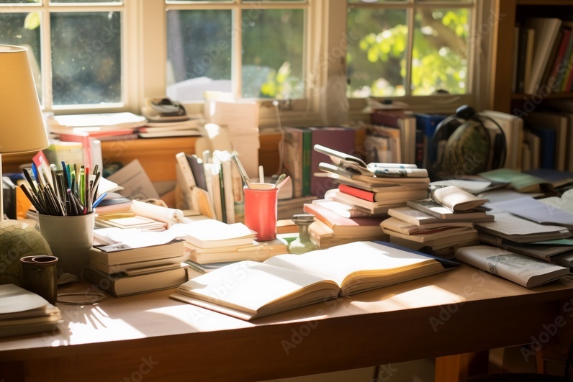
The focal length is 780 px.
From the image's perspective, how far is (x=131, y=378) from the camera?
5.47 feet

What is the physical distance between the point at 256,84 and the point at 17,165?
950mm

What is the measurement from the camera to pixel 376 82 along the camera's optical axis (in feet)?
10.5

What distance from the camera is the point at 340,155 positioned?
2.30m

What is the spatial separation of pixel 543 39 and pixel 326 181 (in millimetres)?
1189

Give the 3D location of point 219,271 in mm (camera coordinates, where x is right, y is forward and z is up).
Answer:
(-163, 1896, -196)

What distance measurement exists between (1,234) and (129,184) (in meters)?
0.95

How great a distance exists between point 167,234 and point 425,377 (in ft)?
5.38

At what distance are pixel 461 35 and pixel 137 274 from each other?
6.75ft

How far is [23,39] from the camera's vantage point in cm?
265

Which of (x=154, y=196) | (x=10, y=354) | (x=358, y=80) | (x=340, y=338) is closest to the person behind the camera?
(x=10, y=354)

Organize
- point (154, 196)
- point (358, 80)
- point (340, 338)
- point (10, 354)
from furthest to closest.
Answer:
point (358, 80)
point (154, 196)
point (340, 338)
point (10, 354)

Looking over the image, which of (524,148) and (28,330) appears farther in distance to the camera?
(524,148)

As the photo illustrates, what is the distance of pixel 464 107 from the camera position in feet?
9.72

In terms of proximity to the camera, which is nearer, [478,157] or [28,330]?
[28,330]

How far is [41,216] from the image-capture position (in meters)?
1.88

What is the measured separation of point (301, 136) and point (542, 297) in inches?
45.9

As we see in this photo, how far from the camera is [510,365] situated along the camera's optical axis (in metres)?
3.07

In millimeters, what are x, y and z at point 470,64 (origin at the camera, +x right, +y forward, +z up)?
(779, 3337, 537)

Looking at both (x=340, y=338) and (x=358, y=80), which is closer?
(x=340, y=338)

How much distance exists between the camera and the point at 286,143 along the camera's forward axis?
114 inches

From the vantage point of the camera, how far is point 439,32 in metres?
3.28

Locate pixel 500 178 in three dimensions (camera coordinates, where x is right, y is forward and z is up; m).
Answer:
(0.75, 2.75, 0.04)
